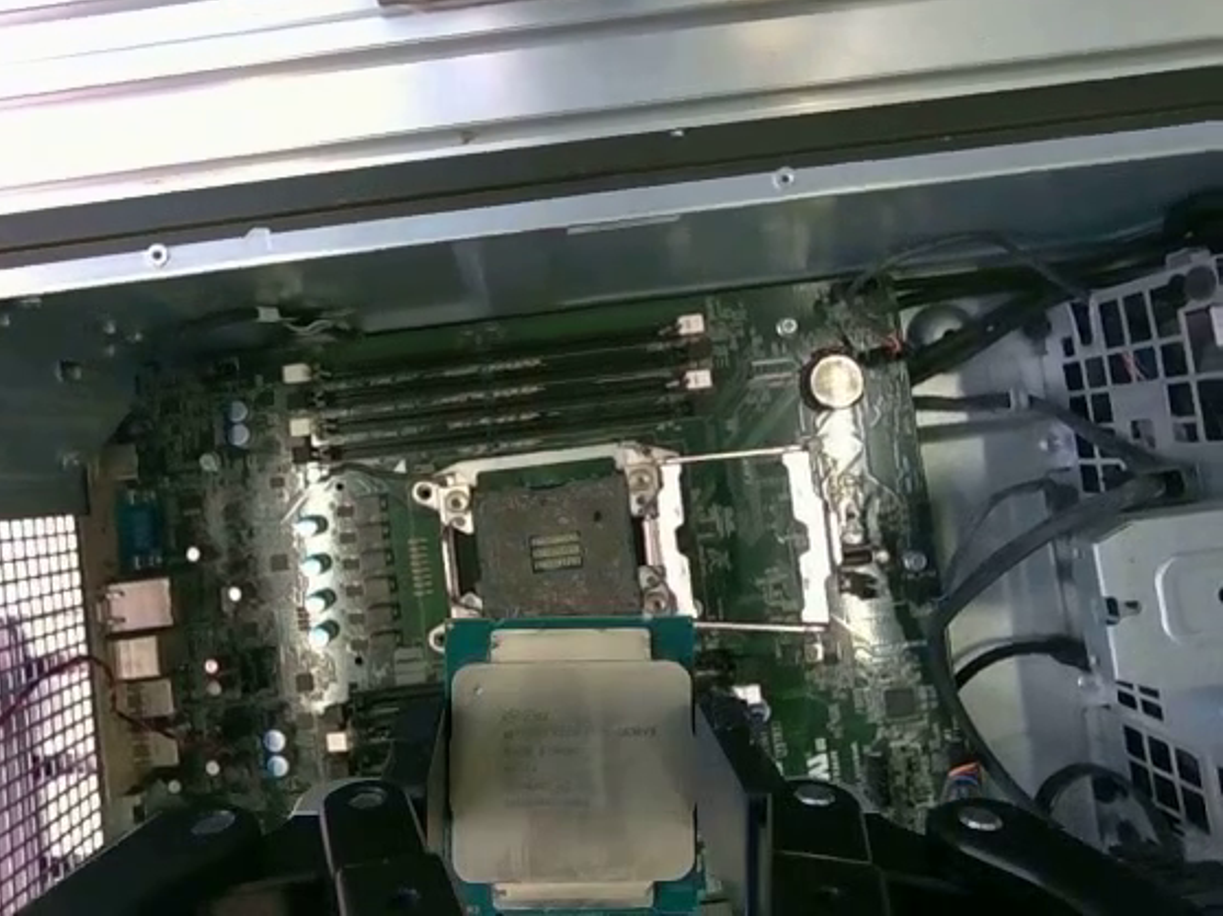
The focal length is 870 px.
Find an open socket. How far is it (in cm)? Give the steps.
Pixel: (555, 546)
Endpoints: (444, 554), (683, 525)
Size in the image = sqrt((683 - 444)^2 + (554 - 525)^2) = 241 px
True size ≈ 9.0 cm
Distance from the camera = focal length * true size / size in the image = 870 * 9.0 / 241 = 32.5 cm
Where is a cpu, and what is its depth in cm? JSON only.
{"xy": [570, 763], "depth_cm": 15.3}
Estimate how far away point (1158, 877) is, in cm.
25.7
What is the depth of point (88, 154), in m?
0.37
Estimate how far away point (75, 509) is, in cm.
29.9
